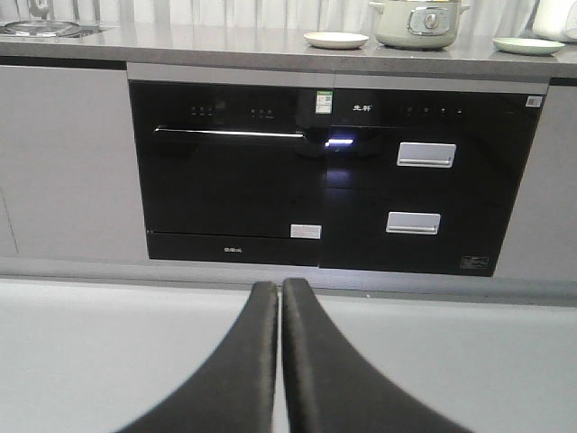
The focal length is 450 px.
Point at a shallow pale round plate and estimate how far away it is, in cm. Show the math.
Location: (321, 40)
Edge pixels: (306, 40), (367, 40)
Size in the image = 367 − 306 = 61 px
Actual size ≈ 17.6 cm
Depth = focal length × actual size / size in the image = 450 × 17.6 / 61 = 129.8 cm
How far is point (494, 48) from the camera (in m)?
1.414
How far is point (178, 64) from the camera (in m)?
1.241
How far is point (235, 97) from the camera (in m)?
1.278
